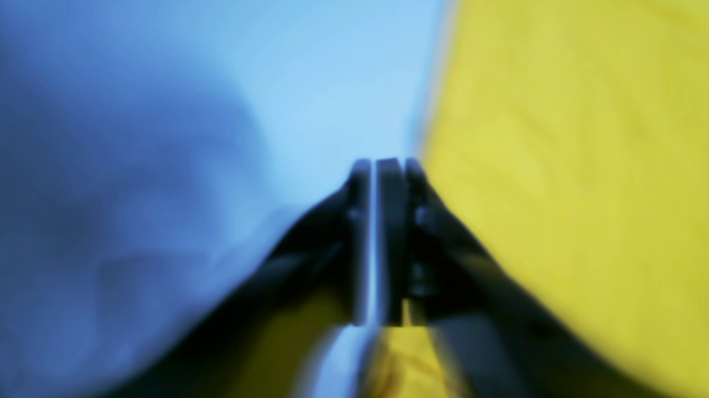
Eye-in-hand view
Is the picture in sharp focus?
No, the whole picture is quite blurry.
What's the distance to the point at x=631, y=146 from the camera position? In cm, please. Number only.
18.5
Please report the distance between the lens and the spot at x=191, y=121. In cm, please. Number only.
20.6
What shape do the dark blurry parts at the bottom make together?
Roughly a triangle pointing up
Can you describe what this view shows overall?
It is a very blurry close-up, with a pale blue and white area on the left and a bright yellow, slightly wrinkled surface on the right. Dark, out-of-focus shapes, probably the gripper's fingers, come up from the bottom and meet near the middle.
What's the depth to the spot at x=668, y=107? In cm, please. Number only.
18.5
